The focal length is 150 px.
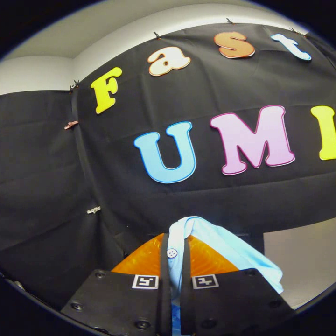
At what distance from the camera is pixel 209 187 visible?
0.749 m

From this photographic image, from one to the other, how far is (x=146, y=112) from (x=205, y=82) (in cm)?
36.5

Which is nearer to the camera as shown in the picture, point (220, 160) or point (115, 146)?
point (220, 160)

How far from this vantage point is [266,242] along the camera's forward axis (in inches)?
12.49

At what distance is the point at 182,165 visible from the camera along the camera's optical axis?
0.780 metres

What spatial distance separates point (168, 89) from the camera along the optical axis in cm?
71.8

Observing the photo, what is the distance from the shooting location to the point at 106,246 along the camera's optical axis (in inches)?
38.66

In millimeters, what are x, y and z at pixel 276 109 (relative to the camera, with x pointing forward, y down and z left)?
(531, -321, -497)

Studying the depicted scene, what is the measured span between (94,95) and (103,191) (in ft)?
2.718

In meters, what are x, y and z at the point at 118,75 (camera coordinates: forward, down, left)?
(0.817, -0.724, 0.352)

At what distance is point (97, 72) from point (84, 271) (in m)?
1.731

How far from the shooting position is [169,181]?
826 millimetres

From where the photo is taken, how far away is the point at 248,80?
1.788 feet

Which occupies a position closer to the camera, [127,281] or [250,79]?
[127,281]

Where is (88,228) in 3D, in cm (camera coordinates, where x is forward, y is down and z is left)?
(91.9, 49.4, 58.2)

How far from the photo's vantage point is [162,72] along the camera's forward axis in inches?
27.64

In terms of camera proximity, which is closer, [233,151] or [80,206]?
[233,151]

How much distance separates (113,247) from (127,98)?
1.243 m

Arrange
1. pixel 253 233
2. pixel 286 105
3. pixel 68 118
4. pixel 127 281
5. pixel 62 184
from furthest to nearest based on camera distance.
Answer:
pixel 68 118 → pixel 62 184 → pixel 253 233 → pixel 286 105 → pixel 127 281

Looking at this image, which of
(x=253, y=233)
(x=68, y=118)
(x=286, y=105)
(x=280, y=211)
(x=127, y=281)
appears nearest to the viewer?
(x=127, y=281)

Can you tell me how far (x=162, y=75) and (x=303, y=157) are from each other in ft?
2.900

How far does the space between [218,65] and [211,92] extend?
193mm

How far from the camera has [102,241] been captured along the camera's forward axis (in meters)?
0.977
